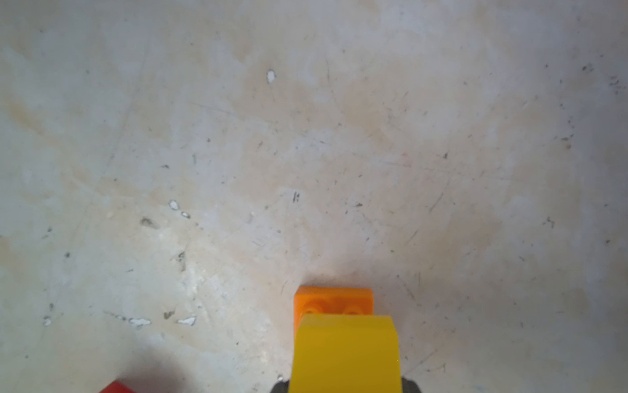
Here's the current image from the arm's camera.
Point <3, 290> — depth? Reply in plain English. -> Close to 148 millimeters.
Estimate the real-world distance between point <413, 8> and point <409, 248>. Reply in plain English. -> I'd say 85 millimeters.
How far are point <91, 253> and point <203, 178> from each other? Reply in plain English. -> About 59 millimeters, straight-line.
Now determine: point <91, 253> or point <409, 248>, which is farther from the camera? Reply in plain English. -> Looks like point <91, 253>.
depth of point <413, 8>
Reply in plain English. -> About 111 millimeters from the camera.
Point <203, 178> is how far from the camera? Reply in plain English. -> I'd say 129 millimeters.
